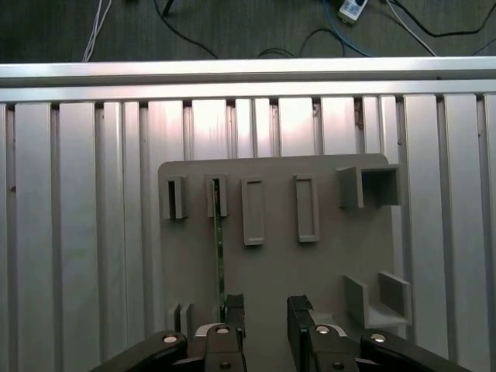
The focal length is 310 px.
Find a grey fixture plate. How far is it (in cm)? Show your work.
Pixel: (325, 263)
Opposite edges: (164, 268), (392, 260)
Apparent size = √((392 - 164)² + (268 - 260)²) = 228 px
True size ≈ 20.4 cm
Distance from the camera = focal length × true size / apparent size = 310 × 20.4 / 228 = 27.7 cm
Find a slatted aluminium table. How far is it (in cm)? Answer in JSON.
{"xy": [78, 233], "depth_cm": 27.3}
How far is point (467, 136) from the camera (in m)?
0.291
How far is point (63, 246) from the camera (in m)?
0.272
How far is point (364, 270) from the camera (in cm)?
27.5
